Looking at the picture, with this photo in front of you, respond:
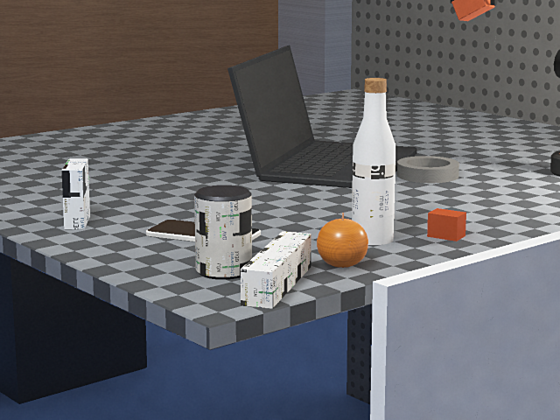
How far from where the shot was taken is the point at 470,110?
2829 mm

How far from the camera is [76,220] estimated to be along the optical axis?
73.71 inches

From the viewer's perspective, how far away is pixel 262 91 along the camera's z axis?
2.25 meters

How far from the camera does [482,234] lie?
185.1 cm

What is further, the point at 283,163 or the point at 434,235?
the point at 283,163

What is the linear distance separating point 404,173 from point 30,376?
58.04 inches

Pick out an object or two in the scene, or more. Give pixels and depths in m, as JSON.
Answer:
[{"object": "bottle", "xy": [374, 168], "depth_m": 1.767}, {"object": "laptop", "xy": [288, 126], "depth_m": 2.334}]

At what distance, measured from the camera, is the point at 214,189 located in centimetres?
165.4

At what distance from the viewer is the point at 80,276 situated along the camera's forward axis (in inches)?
66.44

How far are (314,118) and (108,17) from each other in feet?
7.84

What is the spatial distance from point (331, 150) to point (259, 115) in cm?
19.7

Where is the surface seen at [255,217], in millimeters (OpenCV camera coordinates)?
(-38, 11, 1942)

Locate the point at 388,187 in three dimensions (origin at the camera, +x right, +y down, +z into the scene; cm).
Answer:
(15.3, -3.1, 178.2)

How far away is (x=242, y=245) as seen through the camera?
1637mm

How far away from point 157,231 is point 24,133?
3.30 meters

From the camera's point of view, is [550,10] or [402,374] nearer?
[402,374]

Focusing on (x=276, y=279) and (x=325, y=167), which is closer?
(x=276, y=279)

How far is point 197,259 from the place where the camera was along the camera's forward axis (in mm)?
1653
